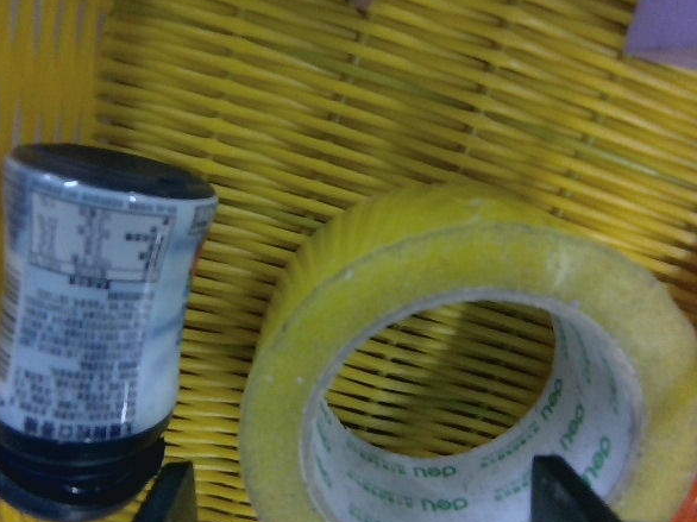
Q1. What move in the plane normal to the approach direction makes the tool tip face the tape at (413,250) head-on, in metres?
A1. 0.008 right, then 0.067 up

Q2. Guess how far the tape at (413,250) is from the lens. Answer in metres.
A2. 0.114

